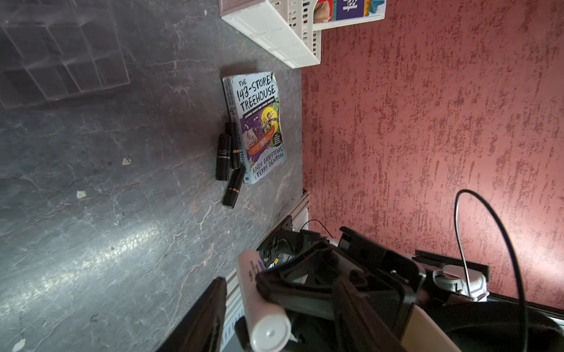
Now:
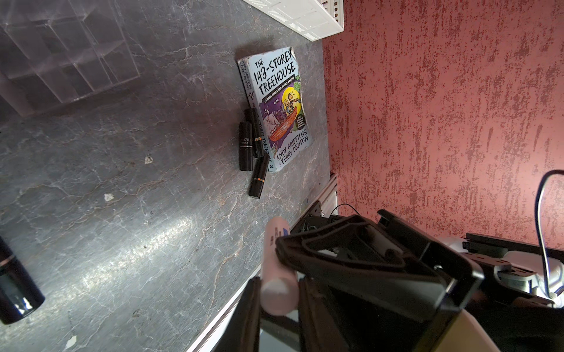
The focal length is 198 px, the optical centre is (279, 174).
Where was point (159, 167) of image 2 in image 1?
[136, 170]
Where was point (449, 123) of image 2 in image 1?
[405, 153]
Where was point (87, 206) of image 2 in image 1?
[57, 201]
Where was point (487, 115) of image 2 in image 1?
[435, 149]
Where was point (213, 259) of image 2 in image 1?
[181, 266]
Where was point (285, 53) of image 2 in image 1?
[267, 76]
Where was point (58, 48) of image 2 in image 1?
[50, 48]
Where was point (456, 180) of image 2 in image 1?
[411, 204]
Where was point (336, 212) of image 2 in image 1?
[306, 227]
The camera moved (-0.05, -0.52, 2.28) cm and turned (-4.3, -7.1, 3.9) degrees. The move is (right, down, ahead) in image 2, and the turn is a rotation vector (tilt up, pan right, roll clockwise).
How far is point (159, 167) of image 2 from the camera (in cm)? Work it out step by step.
In image 1: (136, 170)
Lens distortion: small
Corrected for the turn = (136, 170) rotated by (4.3, 7.1, -3.9) degrees = (170, 164)
Parallax in x = 170 - 159 = 11 px
Pixels from centre = 170 - 279 = -109 px
Depth = (focal length * move right - pixels from centre * move ahead) / parallax = (198 * (-0.05) - (-109) * 2.28) / 11 = (-9.9 - (-248.52)) / 11 = 238.62 / 11 = 21.7 cm
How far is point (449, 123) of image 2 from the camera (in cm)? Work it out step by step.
In image 1: (405, 153)
Lens distortion: small
Corrected for the turn = (405, 153) rotated by (4.3, 7.1, -3.9) degrees = (442, 125)
Parallax in x = 442 - 449 = -7 px, too small to triangulate
Depth by eye ≈ 58.5 cm
